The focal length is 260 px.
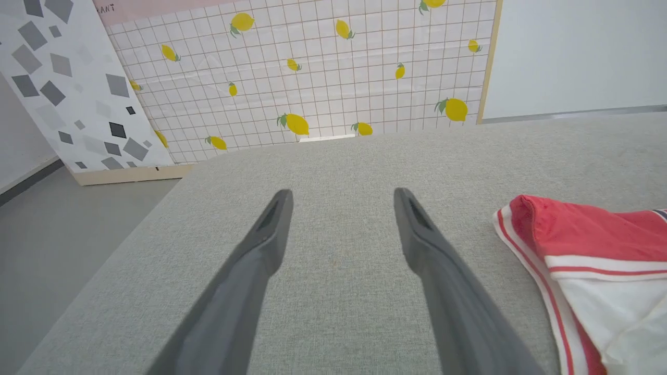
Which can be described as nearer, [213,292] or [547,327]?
[213,292]

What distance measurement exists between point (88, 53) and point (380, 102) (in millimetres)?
1019

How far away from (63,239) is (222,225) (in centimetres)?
106.7

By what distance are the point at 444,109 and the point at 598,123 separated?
1.785 feet

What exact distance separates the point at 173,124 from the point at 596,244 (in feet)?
3.847

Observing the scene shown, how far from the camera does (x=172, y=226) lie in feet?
1.044

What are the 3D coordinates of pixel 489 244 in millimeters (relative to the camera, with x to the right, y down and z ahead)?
(139, 59, 221)

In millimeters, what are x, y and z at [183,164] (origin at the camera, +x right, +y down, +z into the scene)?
(-642, -61, 1081)

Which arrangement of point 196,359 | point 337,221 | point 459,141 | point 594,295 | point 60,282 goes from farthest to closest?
1. point 60,282
2. point 459,141
3. point 337,221
4. point 594,295
5. point 196,359

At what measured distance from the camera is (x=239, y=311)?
2.49 inches

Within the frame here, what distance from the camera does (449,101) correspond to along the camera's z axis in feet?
2.950

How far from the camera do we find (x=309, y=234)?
264 millimetres

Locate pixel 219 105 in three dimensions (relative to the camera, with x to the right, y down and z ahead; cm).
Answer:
(-41.5, -27.0, 93.0)

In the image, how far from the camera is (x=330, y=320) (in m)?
0.193

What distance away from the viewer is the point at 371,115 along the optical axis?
937 mm

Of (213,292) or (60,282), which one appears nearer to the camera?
(213,292)

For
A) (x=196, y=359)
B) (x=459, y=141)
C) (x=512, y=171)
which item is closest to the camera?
(x=196, y=359)

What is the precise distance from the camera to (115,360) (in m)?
0.190

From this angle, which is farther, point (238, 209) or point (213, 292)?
point (238, 209)

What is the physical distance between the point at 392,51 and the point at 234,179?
2.256 feet

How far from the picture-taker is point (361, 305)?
19.8 cm

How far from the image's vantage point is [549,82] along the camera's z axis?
1008mm

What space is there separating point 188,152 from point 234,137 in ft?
0.731
